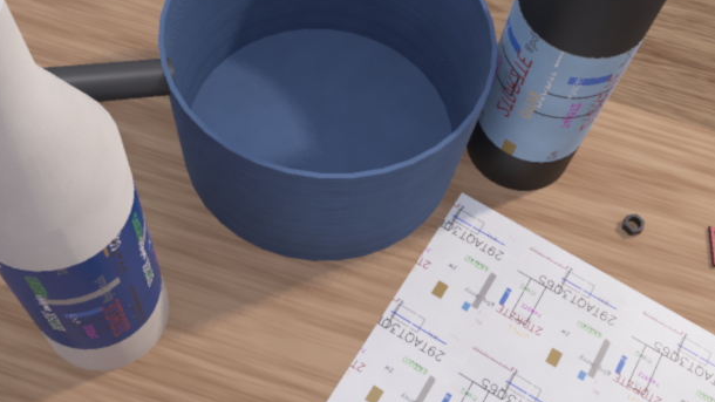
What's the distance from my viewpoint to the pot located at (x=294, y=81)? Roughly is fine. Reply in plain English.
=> 61 centimetres.
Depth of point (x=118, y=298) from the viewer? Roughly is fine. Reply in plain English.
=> It's about 43 centimetres away.
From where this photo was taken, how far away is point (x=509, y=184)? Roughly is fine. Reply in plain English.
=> Depth: 59 centimetres.
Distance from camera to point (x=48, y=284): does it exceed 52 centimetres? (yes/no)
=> No
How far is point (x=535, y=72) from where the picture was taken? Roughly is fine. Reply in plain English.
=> Depth: 48 centimetres.
